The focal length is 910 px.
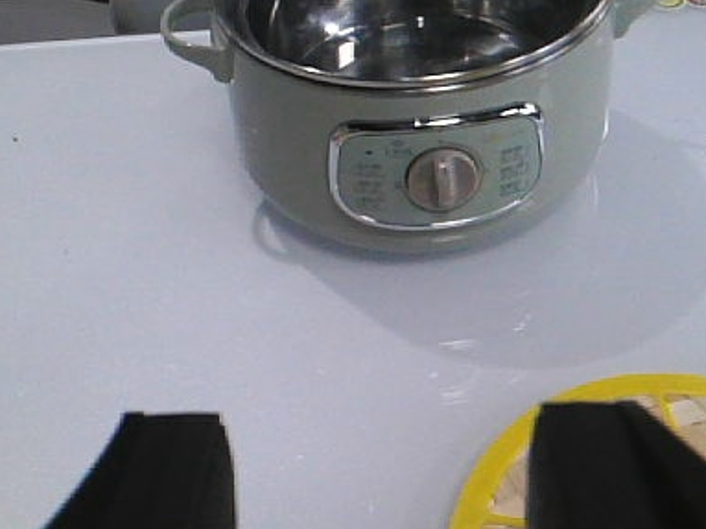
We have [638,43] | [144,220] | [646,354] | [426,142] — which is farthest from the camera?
[638,43]

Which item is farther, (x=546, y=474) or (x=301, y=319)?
(x=301, y=319)

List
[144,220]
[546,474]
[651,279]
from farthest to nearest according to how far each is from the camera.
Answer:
1. [144,220]
2. [651,279]
3. [546,474]

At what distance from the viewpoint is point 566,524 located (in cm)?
9.4

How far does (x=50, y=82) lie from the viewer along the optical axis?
2.414 feet

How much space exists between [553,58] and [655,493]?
1.339ft

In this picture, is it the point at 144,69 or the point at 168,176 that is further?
the point at 144,69

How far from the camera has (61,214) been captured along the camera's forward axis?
2.052 ft

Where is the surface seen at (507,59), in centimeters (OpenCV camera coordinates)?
(8.0, -10.6, 46.7)

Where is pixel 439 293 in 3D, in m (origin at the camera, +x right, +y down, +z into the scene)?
(0.052, 0.018, 0.548)

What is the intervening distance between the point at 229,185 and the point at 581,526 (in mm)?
559

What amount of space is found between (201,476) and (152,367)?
17.39 inches

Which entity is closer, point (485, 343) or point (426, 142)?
point (426, 142)

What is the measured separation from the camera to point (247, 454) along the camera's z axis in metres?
0.482

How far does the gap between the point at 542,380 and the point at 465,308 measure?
6.6cm

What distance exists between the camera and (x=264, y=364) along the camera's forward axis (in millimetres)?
523

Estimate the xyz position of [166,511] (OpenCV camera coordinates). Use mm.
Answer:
(-19, 25, 92)

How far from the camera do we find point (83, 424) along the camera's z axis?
0.504 m

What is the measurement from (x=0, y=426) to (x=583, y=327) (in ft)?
1.084

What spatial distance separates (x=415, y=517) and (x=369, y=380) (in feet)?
0.281

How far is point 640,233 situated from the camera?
0.570 m

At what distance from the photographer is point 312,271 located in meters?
0.569

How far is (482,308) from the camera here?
53.8 cm
